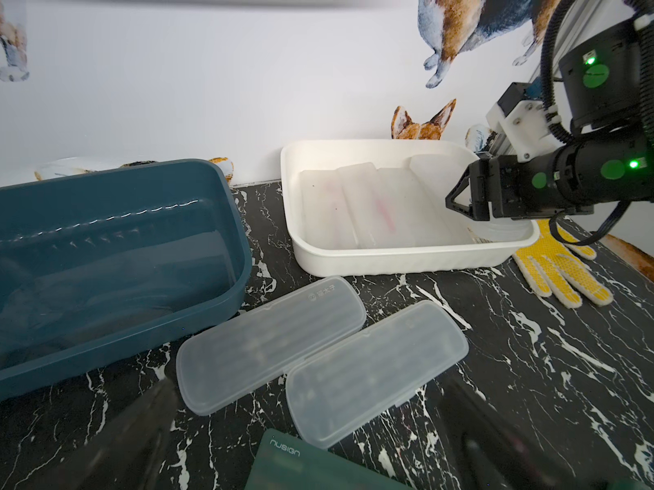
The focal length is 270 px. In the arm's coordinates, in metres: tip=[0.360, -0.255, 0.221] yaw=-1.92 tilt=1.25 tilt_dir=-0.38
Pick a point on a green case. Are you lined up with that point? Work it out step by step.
Green case: pixel (291, 465)
Where the gripper would land, going straight down: (287, 471)
Offset right in the image ≈ 0.003 m
Offset up in the image ≈ 0.004 m
Image right, in the arm's axes = (cos(yaw), sin(yaw)) = (cos(-1.92), sin(-1.92)) = (-0.342, -0.940)
Image up, in the arm's axes = (-sin(yaw), cos(yaw)) = (0.940, -0.342)
Move = offset right * image right + offset up * image up = 0.003 * (-0.342, -0.940) + 0.004 * (0.940, -0.342) = (0.003, -0.004) m
Goal = tip + move = (0.360, -0.255) + (0.003, -0.004) = (0.363, -0.259) m
Length of the move = sqrt(0.003^2 + (-0.004)^2) = 0.005 m
Lined up (within 0.02 m)? 0.005 < 0.02, so yes
